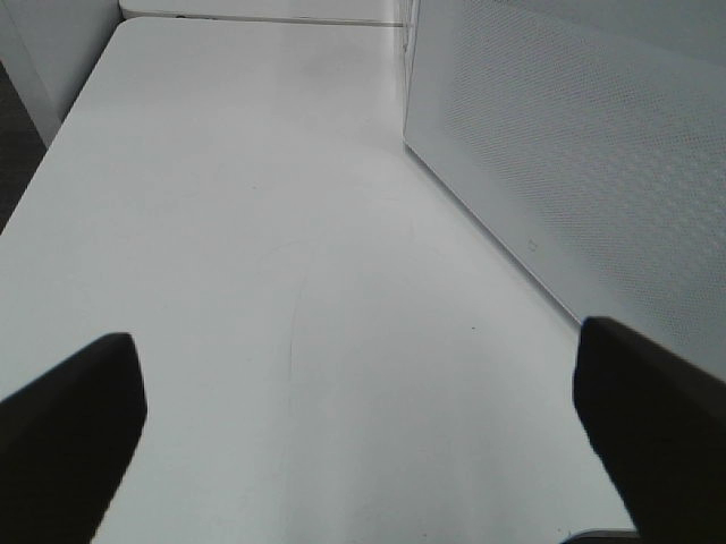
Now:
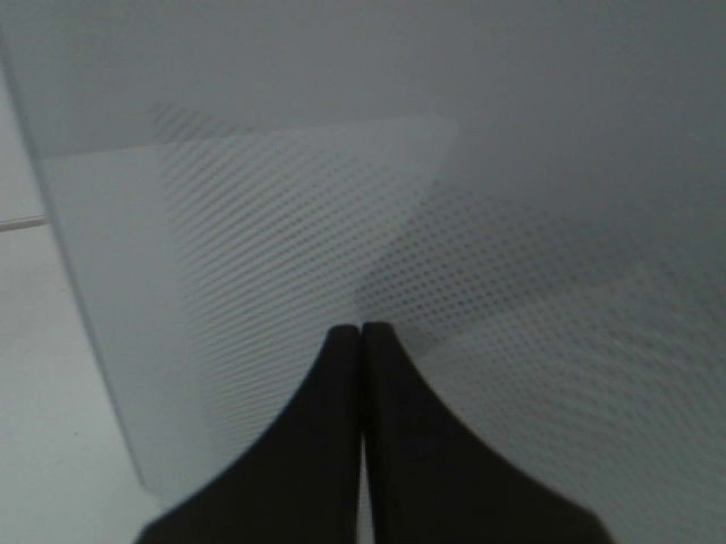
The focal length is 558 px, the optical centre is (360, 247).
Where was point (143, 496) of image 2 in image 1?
[400, 153]
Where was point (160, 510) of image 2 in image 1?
[407, 160]
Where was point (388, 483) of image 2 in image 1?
on the gripper
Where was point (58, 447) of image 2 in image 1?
[362, 127]
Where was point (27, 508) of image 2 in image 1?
[350, 145]
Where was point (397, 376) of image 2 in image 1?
on the gripper
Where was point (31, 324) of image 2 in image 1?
[348, 74]
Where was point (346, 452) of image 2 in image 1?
on the gripper
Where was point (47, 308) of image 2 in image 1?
[355, 69]
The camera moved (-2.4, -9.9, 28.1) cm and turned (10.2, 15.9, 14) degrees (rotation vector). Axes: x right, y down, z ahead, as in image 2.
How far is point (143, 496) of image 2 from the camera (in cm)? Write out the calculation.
Same point in image 1: (400, 153)
Lens distortion: small
With the camera's turn undone = (400, 153) rotated by (-10.2, -15.9, -14) degrees = (233, 264)
Disparity in y = 264 - 496 = -232 px
Pixels from centre = 264 - 247 = 17 px
Depth = (focal length * move down - pixels from centre * move ahead) / disparity = (558 * (-9.9) - 17 * 28.1) / (-232) = (-5524.2 - 477.7) / (-232) = -6001.9 / (-232) = 25.9 cm
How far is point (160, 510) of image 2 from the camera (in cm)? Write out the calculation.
Same point in image 1: (407, 160)
Lens distortion: small
With the camera's turn undone = (407, 160) rotated by (-10.2, -15.9, -14) degrees = (242, 269)
Disparity in y = 269 - 510 = -241 px
Pixels from centre = 269 - 247 = 22 px
Depth = (focal length * move down - pixels from centre * move ahead) / disparity = (558 * (-9.9) - 22 * 28.1) / (-241) = (-5524.2 - 618.2) / (-241) = -6142.4 / (-241) = 25.5 cm
